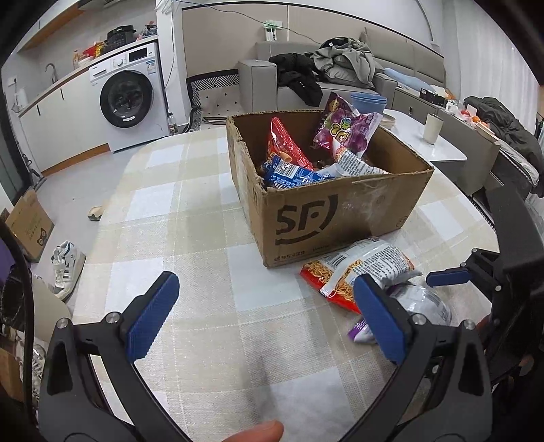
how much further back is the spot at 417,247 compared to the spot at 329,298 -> About 77 millimeters
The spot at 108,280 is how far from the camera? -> About 250 millimeters
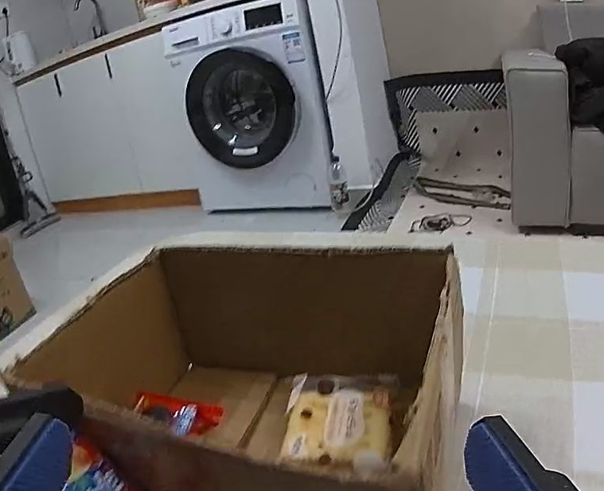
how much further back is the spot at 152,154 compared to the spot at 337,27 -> About 874 millimeters
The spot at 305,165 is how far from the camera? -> About 2244 millimeters
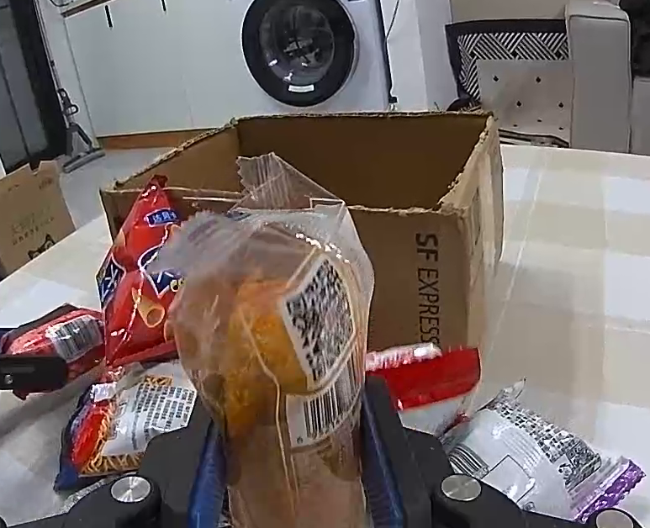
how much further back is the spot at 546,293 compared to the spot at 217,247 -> About 241 millimeters
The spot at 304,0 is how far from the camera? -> About 2065 millimeters
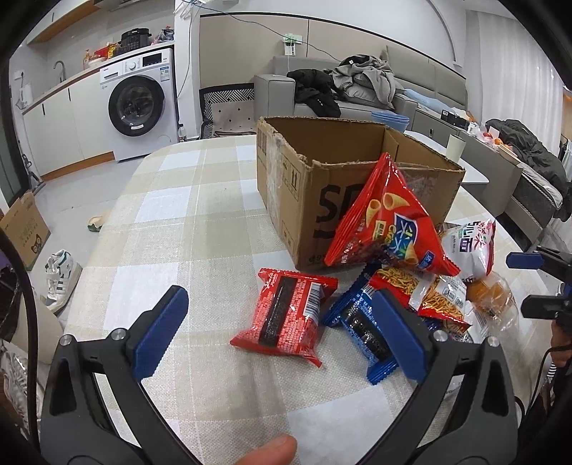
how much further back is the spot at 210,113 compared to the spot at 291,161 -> About 2285 millimeters
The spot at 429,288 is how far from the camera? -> About 166 millimeters
